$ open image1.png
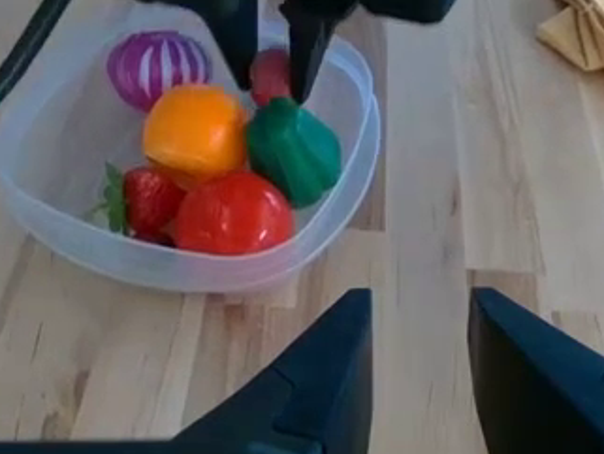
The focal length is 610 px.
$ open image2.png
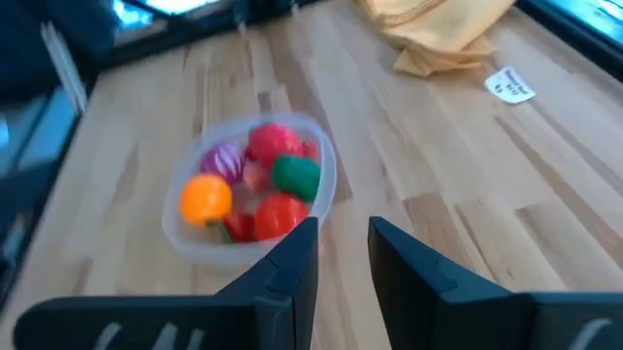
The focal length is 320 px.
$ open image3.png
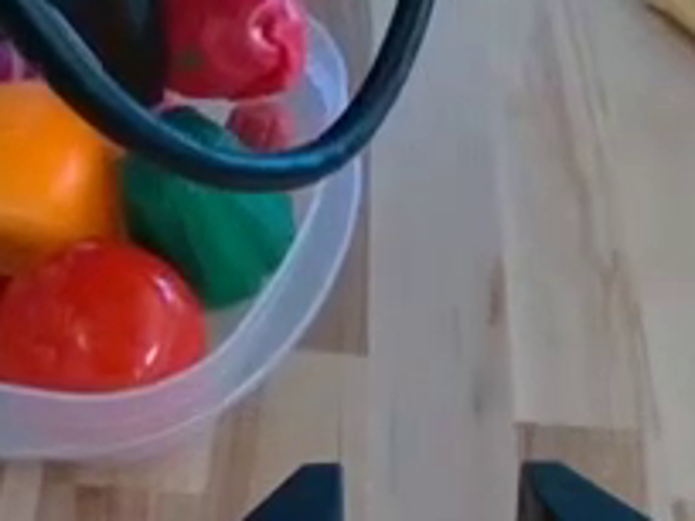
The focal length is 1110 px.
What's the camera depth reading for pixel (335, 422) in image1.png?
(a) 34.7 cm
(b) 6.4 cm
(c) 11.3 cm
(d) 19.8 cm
(b) 6.4 cm
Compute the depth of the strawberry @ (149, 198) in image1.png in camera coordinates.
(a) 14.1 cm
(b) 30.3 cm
(b) 30.3 cm
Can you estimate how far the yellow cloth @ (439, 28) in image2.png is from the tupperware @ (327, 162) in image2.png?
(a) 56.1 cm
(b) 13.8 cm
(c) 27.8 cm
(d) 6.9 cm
(c) 27.8 cm
